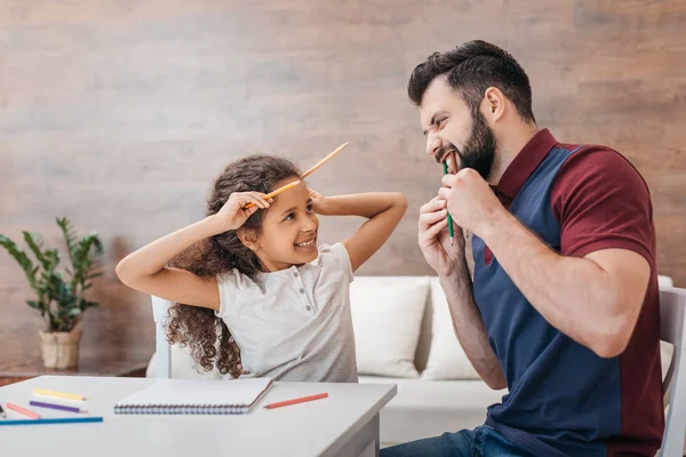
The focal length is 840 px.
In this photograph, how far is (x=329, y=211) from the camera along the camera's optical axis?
2240 millimetres

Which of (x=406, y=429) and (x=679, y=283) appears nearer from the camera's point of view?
(x=406, y=429)

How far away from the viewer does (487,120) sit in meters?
1.69

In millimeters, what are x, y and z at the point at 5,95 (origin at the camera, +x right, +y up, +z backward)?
(-1712, 675, -4273)

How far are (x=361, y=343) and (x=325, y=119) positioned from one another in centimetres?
113

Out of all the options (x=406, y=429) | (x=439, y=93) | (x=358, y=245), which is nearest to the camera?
(x=439, y=93)

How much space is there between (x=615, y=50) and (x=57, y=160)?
2.70 meters

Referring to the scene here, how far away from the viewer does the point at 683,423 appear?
1.39 meters

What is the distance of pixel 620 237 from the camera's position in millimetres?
1299

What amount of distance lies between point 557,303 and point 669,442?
0.34 m

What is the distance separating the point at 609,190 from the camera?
4.50ft

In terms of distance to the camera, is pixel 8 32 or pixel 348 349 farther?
pixel 8 32

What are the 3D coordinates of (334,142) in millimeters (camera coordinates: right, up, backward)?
(-39, 397, -3877)

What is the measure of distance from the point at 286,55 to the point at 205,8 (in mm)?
468

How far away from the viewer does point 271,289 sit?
2.04 m

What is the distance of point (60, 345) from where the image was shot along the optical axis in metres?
3.92

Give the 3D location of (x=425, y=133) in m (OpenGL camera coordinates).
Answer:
(0.17, 0.20, -1.78)

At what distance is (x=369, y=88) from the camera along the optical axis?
3830 mm

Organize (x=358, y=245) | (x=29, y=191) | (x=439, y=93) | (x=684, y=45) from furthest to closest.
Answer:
(x=29, y=191), (x=684, y=45), (x=358, y=245), (x=439, y=93)

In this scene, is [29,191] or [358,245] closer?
[358,245]

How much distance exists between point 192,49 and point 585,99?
72.2 inches

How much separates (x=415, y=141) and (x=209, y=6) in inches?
46.7

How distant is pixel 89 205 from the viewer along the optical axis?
4180 millimetres
